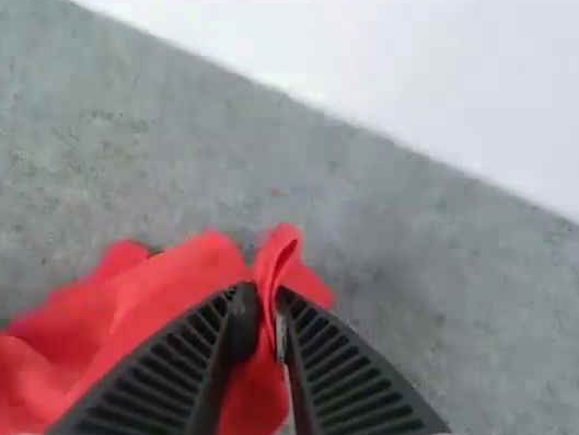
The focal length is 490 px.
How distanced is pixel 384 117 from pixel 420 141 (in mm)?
43

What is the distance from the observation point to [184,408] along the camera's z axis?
89 mm

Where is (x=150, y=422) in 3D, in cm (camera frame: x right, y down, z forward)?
(-2.3, 3.4, 8.4)

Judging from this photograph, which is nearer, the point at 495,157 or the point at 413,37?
the point at 413,37

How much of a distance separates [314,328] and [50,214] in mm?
284

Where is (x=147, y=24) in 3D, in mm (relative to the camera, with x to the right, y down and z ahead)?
(-120, -162, 419)

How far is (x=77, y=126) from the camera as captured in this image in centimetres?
37.1

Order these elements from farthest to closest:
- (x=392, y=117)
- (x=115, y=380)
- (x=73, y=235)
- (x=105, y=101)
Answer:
1. (x=392, y=117)
2. (x=105, y=101)
3. (x=73, y=235)
4. (x=115, y=380)

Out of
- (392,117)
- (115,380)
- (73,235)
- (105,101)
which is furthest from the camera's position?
(392,117)

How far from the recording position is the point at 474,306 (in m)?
0.411

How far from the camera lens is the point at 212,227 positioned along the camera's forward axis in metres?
0.371

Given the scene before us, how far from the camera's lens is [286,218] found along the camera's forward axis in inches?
15.42

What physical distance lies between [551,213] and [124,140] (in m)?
0.395

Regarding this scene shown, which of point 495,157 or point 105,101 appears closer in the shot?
point 105,101

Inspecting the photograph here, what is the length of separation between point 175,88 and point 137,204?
0.356ft

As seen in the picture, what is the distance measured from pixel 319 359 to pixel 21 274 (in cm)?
28.2

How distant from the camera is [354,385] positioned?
9.6cm

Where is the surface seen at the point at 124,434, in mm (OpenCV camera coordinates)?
(-27, 35, 81)

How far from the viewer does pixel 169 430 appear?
3.29 inches

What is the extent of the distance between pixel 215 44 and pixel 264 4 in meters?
0.063

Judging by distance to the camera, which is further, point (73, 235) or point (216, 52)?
point (216, 52)

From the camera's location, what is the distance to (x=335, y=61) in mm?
408

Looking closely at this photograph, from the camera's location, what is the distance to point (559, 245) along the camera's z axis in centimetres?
46.3
